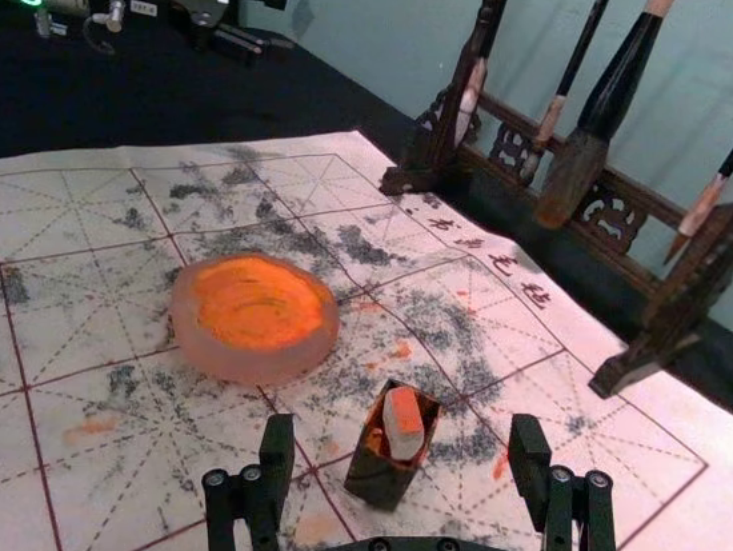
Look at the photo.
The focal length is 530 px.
depth reading for pixel <223, 542>	124mm
pixel <519, 78>/pixel <300, 186> closer to camera	pixel <300, 186>
depth to pixel <728, 96>	384mm
relative depth pixel <567, 274> wrt pixel <395, 342>	105mm
estimated 3D distance, pixel <300, 186> to pixel <567, 274>	236mm
